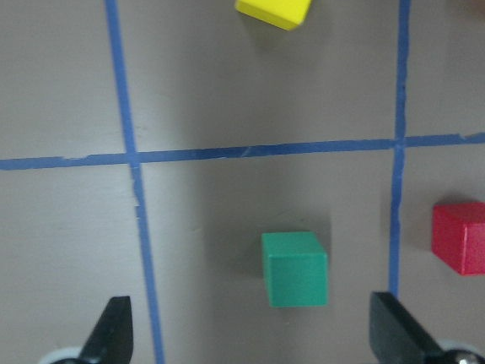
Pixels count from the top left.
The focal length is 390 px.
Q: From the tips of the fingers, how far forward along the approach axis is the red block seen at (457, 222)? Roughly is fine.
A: about 8 inches
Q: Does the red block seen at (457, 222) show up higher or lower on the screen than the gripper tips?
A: higher
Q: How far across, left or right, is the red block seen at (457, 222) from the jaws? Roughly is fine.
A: right 8 inches
